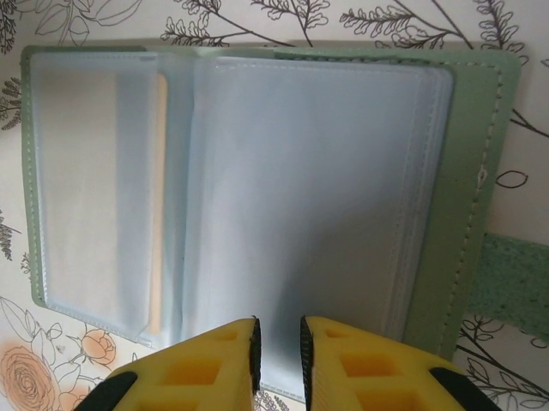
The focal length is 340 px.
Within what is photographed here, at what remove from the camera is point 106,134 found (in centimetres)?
10.8

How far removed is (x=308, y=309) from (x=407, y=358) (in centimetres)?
3.4

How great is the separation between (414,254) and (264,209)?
0.041m

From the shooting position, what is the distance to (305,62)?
0.279ft

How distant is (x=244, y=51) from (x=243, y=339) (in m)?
0.076

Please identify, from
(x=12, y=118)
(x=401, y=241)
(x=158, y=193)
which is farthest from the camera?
(x=12, y=118)

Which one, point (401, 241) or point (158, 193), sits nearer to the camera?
point (401, 241)

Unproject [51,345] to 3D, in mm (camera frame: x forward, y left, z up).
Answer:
(149, 102, -63)

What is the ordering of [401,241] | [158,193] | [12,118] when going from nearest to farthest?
[401,241], [158,193], [12,118]

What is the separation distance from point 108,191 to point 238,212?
48 mm

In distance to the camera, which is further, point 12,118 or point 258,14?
point 12,118

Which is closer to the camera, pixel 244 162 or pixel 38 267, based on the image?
pixel 244 162

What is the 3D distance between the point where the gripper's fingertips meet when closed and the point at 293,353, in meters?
0.011

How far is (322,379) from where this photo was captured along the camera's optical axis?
6.4 centimetres

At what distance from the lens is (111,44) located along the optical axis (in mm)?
113

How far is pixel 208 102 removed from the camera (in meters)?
0.096

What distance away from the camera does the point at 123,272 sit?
11.6 cm

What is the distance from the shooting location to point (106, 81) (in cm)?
10.5

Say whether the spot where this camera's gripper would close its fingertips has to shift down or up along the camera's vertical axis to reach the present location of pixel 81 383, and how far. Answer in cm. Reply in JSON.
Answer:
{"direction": "down", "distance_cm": 4.3}

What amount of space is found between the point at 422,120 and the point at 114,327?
12.6 centimetres

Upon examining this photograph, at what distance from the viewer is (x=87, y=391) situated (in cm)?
14.6

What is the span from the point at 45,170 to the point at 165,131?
0.059 metres

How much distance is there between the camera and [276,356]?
0.102m

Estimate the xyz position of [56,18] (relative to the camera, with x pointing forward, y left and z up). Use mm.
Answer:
(120, 80, 68)

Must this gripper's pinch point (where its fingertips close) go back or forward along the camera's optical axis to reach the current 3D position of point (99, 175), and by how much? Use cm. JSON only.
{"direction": "forward", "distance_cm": 1.9}

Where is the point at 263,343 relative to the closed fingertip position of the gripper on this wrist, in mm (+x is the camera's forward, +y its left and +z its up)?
(9, 5, -7)

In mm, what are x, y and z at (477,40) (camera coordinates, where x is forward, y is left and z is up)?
(78, -47, 39)
